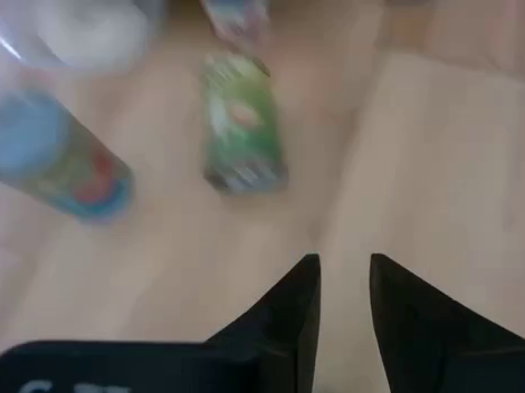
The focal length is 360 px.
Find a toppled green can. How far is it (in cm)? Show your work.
Location: (245, 169)
Edge pixels: (244, 57), (245, 192)
Span in the image = √((245 - 244)² + (192 - 57)²) = 135 px
Actual span ≈ 11.5 cm
Depth = focal length × actual span / span in the image = 360 × 11.5 / 135 = 30.7 cm
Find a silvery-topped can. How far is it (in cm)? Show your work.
Location: (34, 149)
Edge pixels: (29, 194), (82, 125)
Span in the image = √((82 - 29)² + (194 - 125)²) = 87 px
Actual span ≈ 6.0 cm
Depth = focal length × actual span / span in the image = 360 × 6.0 / 87 = 24.8 cm
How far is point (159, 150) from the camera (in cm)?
35.0
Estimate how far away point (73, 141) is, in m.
0.253
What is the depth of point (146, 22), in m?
0.404
